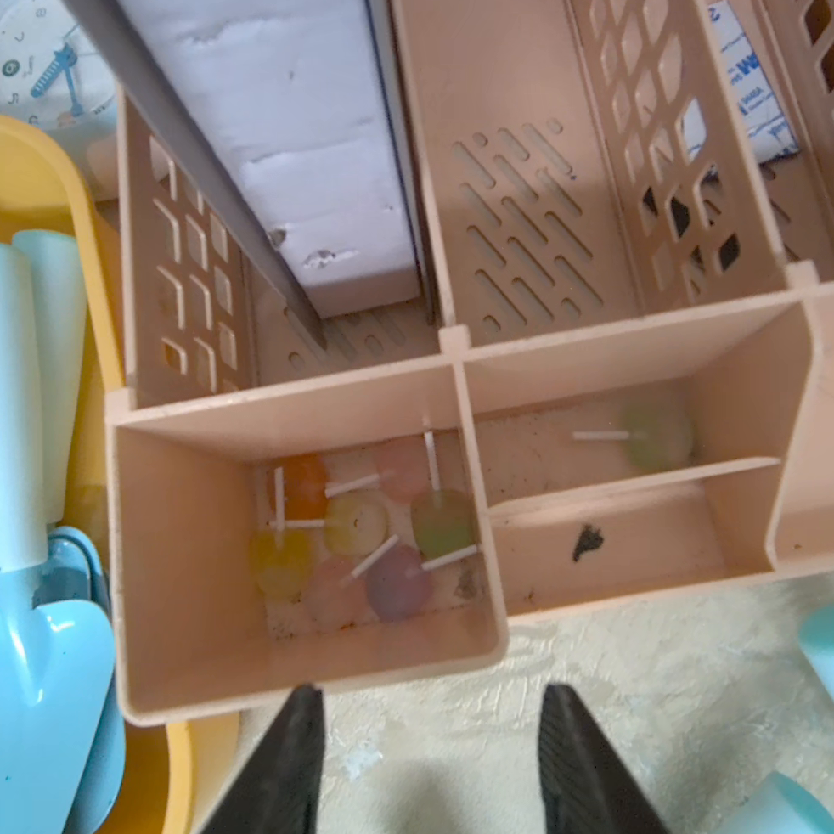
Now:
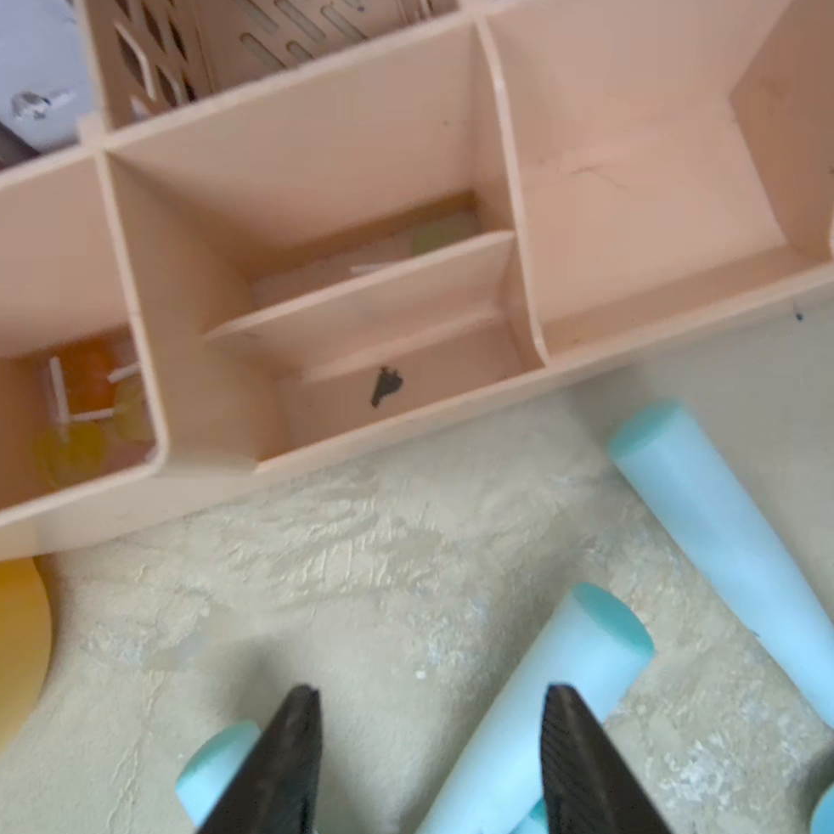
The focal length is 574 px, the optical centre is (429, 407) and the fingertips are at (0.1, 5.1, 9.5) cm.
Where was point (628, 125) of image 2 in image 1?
out of view
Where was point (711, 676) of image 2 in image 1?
out of view
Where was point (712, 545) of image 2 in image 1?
out of view
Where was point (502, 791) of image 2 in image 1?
out of view
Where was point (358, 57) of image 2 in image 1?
[693, 315]
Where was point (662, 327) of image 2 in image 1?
out of view
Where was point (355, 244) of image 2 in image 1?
[567, 404]
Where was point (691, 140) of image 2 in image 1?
out of view
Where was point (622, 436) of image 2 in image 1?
[817, 631]
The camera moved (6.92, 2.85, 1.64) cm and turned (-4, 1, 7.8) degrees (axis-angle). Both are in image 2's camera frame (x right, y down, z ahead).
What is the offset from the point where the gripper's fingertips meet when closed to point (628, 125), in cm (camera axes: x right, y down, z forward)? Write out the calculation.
In image 1: out of view, so can't triangulate
Estimated depth ≈ 17.0 cm
Right of the camera ≈ 5.9 cm
Down from the camera ≈ -7.8 cm
From the fingertips = (right, down, depth) − fingertips = (5.9, -7.8, 17.0) − (0.1, 5.1, 9.5) = (5.8, -12.9, 7.5) cm
Is that point where the fingertips would close? no
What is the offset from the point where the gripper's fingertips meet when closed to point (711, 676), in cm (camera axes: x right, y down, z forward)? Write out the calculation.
In image 1: out of view, so can't triangulate
Estimated depth ≈ 18.4 cm
Right of the camera ≈ 9.1 cm
Down from the camera ≈ 8.1 cm
From the fingertips = (right, down, depth) − fingertips = (9.1, 8.1, 18.4) − (0.1, 5.1, 9.5) = (9.0, 3.0, 8.9) cm
Is that point where the fingertips would close? no
